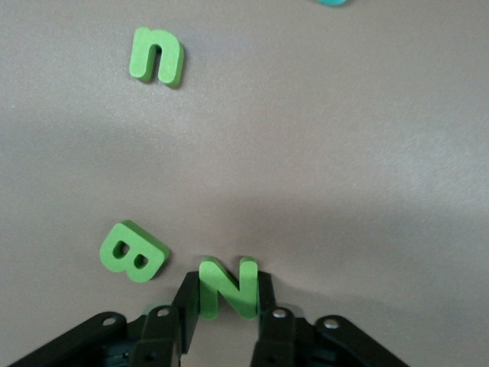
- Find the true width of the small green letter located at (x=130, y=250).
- 3.1 cm
